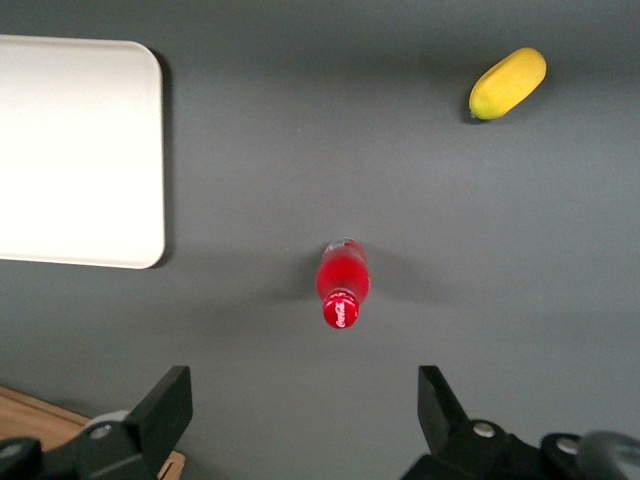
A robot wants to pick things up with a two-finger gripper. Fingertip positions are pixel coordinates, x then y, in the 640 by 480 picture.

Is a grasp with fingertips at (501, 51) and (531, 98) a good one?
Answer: Yes

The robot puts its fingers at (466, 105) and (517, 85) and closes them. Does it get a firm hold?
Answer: No

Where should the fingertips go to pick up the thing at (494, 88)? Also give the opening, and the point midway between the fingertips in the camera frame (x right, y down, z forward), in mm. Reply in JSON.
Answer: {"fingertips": [[483, 62], [520, 110]], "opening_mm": 65, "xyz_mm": [193, -167, 416]}

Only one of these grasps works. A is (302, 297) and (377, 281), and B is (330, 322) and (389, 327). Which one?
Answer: A

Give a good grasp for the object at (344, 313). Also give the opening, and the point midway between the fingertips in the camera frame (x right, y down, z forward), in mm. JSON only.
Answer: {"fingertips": [[312, 291], [372, 292]], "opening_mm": 51, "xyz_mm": [15, 43, 323]}

